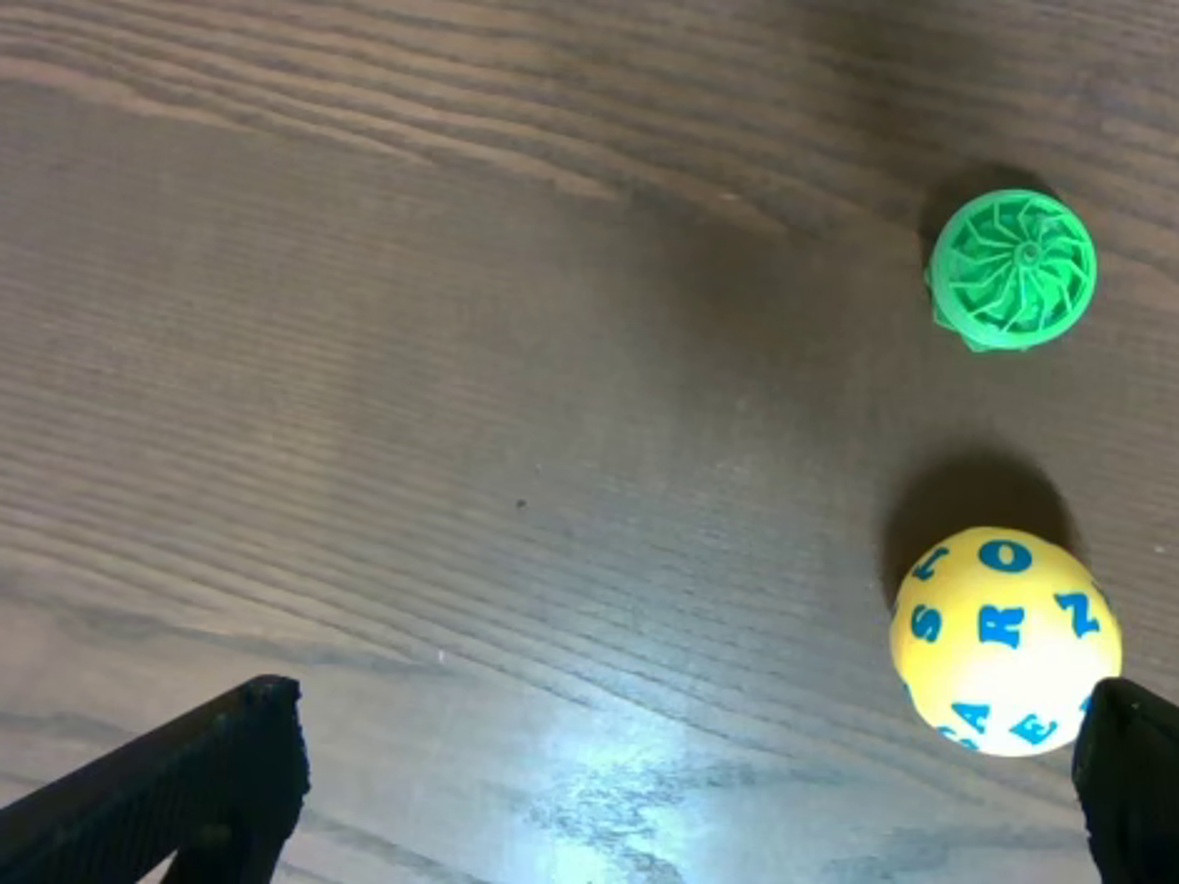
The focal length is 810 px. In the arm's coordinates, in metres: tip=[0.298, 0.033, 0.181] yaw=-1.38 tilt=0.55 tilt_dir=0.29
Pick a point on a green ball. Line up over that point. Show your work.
Green ball: at (1015, 265)
Where the gripper would land: (708, 582)
Error right in the picture ≈ 0.097 m
Error up in the picture ≈ 0.103 m
Picture right, in the arm's axes = (cos(yaw), sin(yaw)) = (cos(-1.38), sin(-1.38)) = (0.190, -0.982)
Picture up, in the arm's axes = (-sin(yaw), cos(yaw)) = (0.982, 0.190)
Move = error right × picture right + error up × picture up = 0.097 × (0.190, -0.982) + 0.103 × (0.982, 0.190) = (0.120, -0.076) m
New position = tip + move = (0.298, 0.033) + (0.120, -0.076) = (0.418, -0.043) m
Length of the move = √(0.120² + (-0.076)²) = 0.142 m
Lined up before moving (within 0.02 m)? 0.142 ≥ 0.02, so no
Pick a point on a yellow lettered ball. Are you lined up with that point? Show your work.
Yellow lettered ball: at (1002, 640)
Where the gripper would land: (708, 582)
Error right in the picture ≈ 0.082 m
Error up in the picture ≈ -0.009 m
Picture right, in the arm's axes = (cos(yaw), sin(yaw)) = (cos(-1.38), sin(-1.38)) = (0.190, -0.982)
Picture up, in the arm's axes = (-sin(yaw), cos(yaw)) = (0.982, 0.190)
Move = error right × picture right + error up × picture up = 0.082 × (0.190, -0.982) + (-0.009) × (0.982, 0.190) = (0.007, -0.082) m
New position = tip + move = (0.298, 0.033) + (0.007, -0.082) = (0.305, -0.049) m
Length of the move = √(0.007² + (-0.082)²) = 0.082 m
Lined up (within 0.02 m)? 0.082 ≥ 0.02, so no
